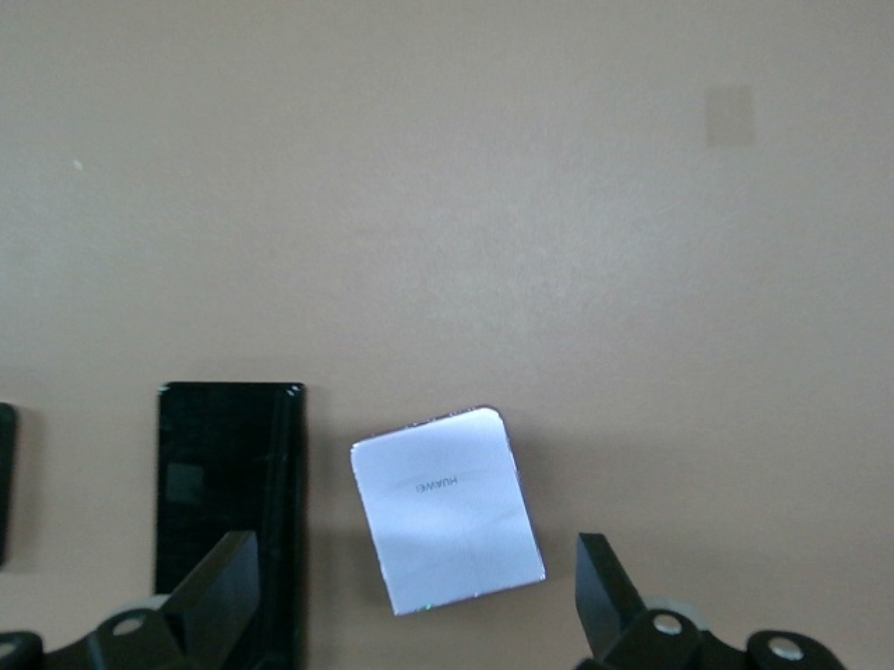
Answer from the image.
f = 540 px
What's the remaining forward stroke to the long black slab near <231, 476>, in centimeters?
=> 9.4
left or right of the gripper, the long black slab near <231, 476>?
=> left
